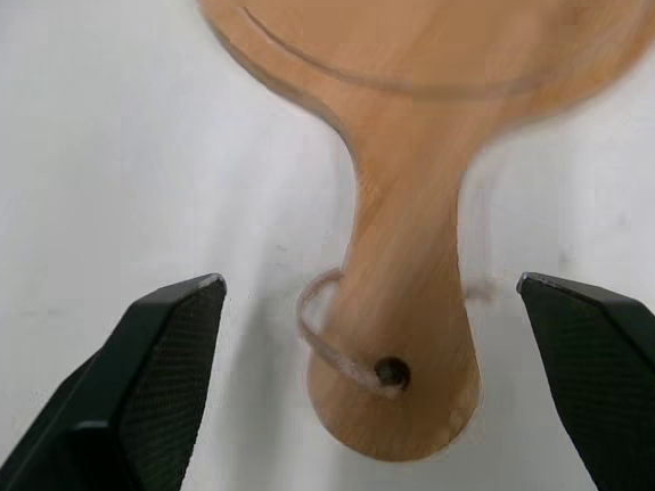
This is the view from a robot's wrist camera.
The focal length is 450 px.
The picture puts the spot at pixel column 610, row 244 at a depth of 12.9 cm.
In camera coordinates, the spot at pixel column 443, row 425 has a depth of 10.7 cm.
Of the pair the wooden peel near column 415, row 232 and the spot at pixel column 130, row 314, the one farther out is the wooden peel near column 415, row 232.
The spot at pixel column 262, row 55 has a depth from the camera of 15.2 cm.
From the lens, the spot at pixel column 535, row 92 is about 13.7 cm away.
